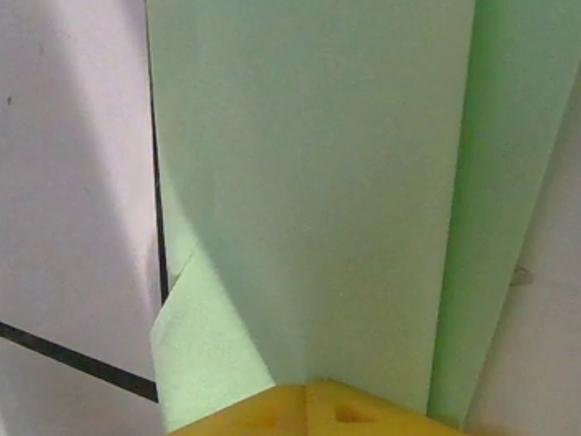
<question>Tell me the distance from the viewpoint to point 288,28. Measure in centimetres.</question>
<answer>Point 288,28 has a depth from the camera of 8.6 centimetres.</answer>
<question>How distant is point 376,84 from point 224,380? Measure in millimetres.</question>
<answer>Point 376,84 lies at a distance from point 224,380 of about 56 millimetres.</answer>
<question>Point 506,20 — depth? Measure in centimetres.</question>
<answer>Along the camera's viewing axis, point 506,20 is 6.9 centimetres out.</answer>
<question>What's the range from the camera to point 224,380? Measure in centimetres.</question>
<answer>Point 224,380 is at a depth of 10.8 centimetres.</answer>
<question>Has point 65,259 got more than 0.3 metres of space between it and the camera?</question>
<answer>Nope</answer>
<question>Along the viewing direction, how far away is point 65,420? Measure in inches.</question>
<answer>Point 65,420 sits 5.9 inches from the camera.</answer>
